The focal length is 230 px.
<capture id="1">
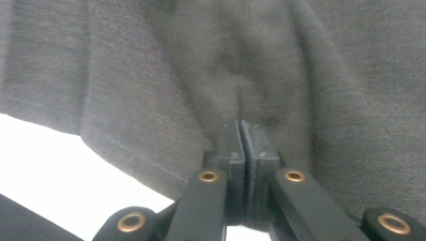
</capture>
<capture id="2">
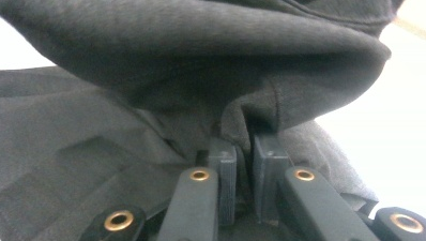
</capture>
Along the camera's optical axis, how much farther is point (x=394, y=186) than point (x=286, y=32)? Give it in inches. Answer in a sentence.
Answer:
The additional distance from the camera to point (x=394, y=186), beyond point (x=286, y=32), is 7 inches.
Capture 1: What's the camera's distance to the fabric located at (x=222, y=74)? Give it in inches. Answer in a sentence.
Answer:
The scene depth at the fabric located at (x=222, y=74) is 6 inches.
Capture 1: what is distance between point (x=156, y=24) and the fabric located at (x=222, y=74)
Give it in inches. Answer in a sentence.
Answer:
The 3D distance between point (x=156, y=24) and the fabric located at (x=222, y=74) comes to 2 inches.
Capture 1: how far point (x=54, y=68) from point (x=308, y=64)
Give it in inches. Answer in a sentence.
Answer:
The straight-line distance between point (x=54, y=68) and point (x=308, y=64) is 7 inches.
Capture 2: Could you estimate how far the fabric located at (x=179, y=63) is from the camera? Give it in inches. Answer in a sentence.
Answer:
The camera is separated from the fabric located at (x=179, y=63) by 4 inches.
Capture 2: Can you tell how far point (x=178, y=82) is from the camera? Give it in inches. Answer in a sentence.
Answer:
Point (x=178, y=82) appears at a camera distance of 4 inches.
